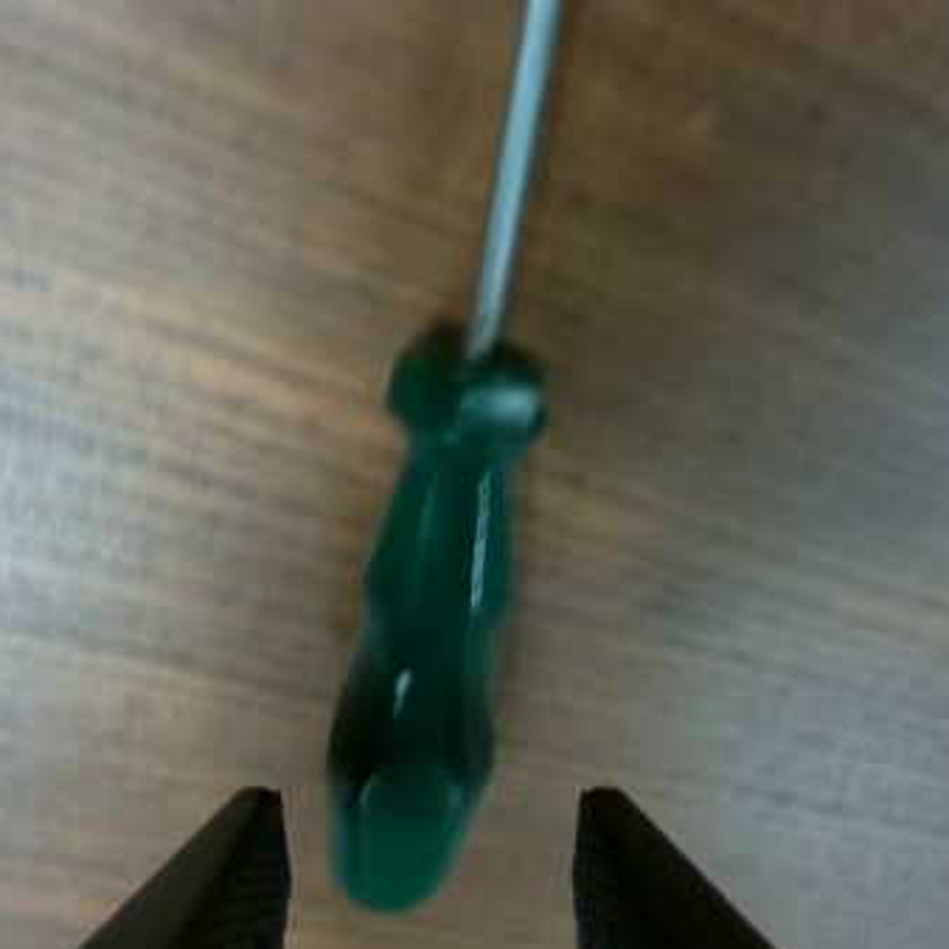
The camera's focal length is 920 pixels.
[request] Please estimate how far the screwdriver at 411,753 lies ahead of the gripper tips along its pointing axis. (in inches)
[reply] Roughly 0.3 inches.
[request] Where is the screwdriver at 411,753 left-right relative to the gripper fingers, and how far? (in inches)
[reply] 0.1 inches left.
